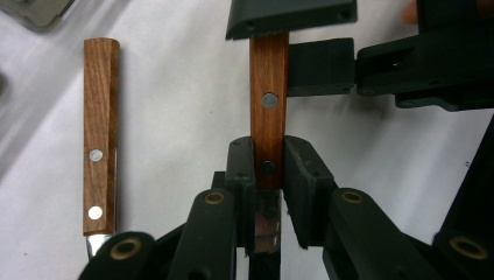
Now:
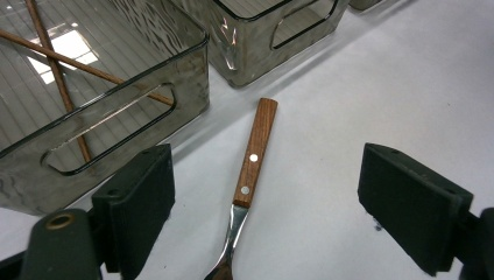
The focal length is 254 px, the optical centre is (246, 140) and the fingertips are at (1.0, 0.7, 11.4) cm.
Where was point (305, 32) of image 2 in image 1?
out of view
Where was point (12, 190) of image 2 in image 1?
out of view
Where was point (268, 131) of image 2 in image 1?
[110, 97]
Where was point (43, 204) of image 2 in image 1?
out of view
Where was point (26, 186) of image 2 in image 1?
out of view
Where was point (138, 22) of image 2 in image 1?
out of view
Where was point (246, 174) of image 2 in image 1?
[91, 186]
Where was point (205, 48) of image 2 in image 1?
out of view
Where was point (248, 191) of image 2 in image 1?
[100, 212]
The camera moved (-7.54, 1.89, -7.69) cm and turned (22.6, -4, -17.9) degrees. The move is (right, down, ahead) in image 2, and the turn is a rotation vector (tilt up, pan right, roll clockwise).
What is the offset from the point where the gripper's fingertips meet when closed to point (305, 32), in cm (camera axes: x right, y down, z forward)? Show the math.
Same point in image 1: out of view, so can't triangulate
Depth by eye: about 23.6 cm
Right of the camera = (x - centre x) * depth / focal length = (305 - 246) * 23.6 / 254 = 5.5 cm
Down from the camera = (y - centre y) * depth / focal length = (32 - 140) * 23.6 / 254 = -10.0 cm
From the fingertips = (right, down, depth) - fingertips = (5.5, -10.0, 23.6) - (1.0, 0.7, 11.4) = (4.5, -10.7, 12.2) cm
Between the fingers? no
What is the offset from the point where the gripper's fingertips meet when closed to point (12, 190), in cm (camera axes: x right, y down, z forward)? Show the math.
Same point in image 1: out of view, so can't triangulate
Depth by eye: about 13.3 cm
Right of the camera: about -12.4 cm
Down from the camera: about 2.7 cm
From the fingertips = (right, down, depth) - fingertips = (-12.4, 2.7, 13.3) - (1.0, 0.7, 11.4) = (-13.4, 2.0, 1.9) cm
Between the fingers? no
